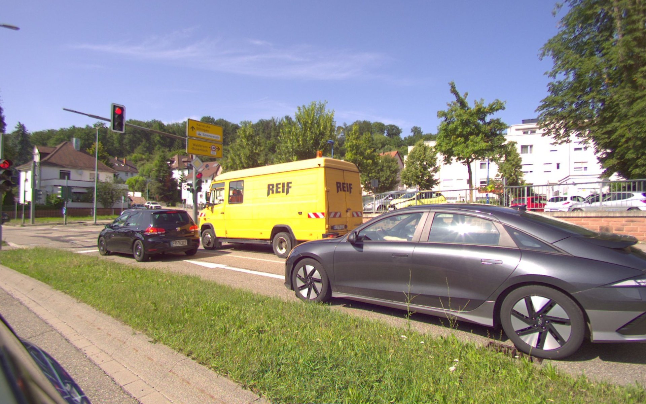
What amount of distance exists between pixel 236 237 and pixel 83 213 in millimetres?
45399

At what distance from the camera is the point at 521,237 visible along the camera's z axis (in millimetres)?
3437

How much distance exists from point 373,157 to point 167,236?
2047 cm

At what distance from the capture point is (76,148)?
5612 centimetres

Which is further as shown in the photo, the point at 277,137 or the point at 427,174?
the point at 427,174

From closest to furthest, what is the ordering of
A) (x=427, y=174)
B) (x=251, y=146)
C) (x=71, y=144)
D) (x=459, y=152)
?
(x=459, y=152)
(x=251, y=146)
(x=427, y=174)
(x=71, y=144)

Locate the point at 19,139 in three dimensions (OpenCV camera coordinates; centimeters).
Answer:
(-6142, -1214, 6895)

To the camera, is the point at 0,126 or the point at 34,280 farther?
the point at 0,126

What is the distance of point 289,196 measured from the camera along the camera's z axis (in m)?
9.59

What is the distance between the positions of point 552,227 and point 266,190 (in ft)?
26.0

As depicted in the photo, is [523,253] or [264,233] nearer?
[523,253]

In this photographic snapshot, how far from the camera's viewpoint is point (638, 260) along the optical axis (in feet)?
9.54

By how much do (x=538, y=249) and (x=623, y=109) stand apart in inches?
1087

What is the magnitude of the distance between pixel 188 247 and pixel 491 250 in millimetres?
8357

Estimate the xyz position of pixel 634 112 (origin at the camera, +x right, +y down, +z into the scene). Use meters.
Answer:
(19.28, -5.22, 20.48)

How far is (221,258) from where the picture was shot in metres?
9.83

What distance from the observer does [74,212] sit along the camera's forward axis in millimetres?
44970

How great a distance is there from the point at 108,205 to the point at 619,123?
57474 mm

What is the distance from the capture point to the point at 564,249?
3194mm

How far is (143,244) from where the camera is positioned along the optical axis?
9.05m

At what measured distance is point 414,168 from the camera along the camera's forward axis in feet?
128

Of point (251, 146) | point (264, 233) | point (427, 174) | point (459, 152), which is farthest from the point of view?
point (427, 174)

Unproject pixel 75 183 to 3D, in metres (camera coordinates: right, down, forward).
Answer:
(-35.36, -2.38, 48.98)
